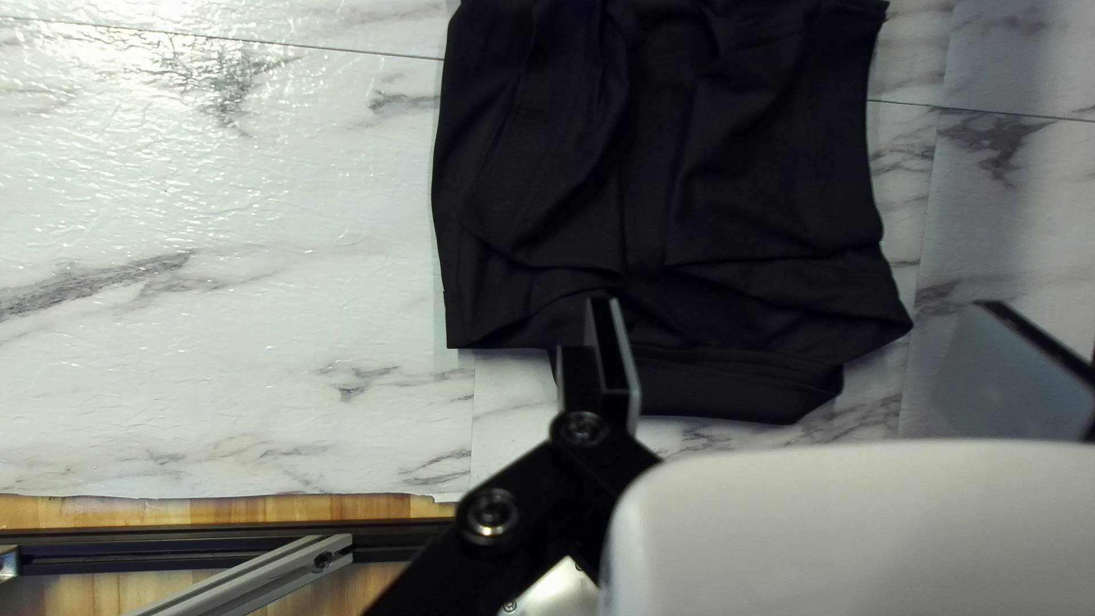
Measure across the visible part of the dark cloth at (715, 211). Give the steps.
Actual span: about 27.8 cm
Edge pixels: (434, 211), (876, 211)
Span in the image = 876 - 434 = 442 px
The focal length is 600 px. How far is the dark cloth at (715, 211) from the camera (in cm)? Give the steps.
Distance from the camera = focal length * actual span / span in the image = 600 * 27.8 / 442 = 37.7 cm
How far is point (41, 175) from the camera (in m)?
0.34
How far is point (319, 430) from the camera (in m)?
0.38
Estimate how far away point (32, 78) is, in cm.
32.8
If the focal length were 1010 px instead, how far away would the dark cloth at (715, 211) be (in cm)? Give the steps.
Distance from the camera = focal length * actual span / span in the image = 1010 * 27.8 / 442 = 63.5 cm
